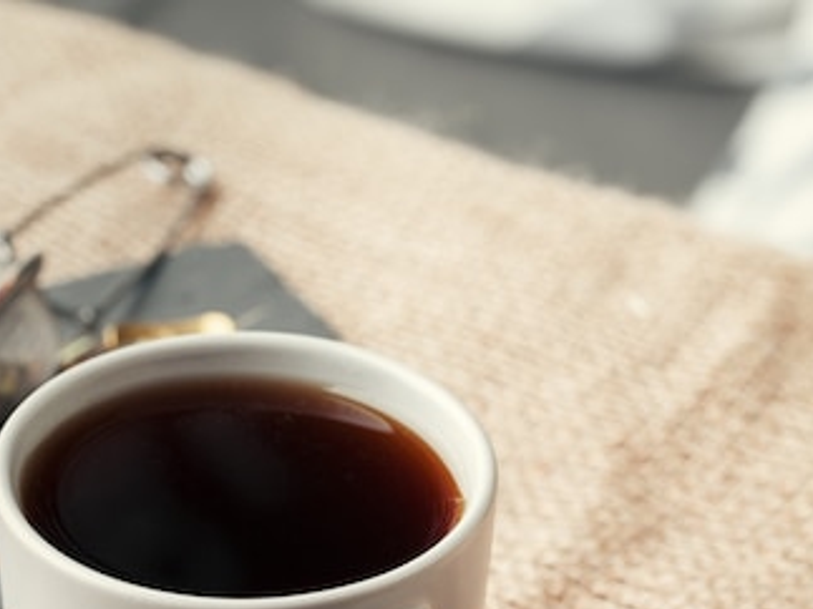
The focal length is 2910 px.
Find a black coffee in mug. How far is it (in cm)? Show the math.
Location: (237, 489)
Endpoints: (21, 484), (459, 494)
Apparent size = sqrt((459 - 21)**2 + (494 - 484)**2) = 438 px
True size ~ 7.4 cm
Distance from the camera = focal length * true size / apparent size = 2910 * 7.4 / 438 = 49.2 cm
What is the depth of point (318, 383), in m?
0.508
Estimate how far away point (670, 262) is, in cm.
74.1
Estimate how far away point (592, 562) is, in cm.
62.6
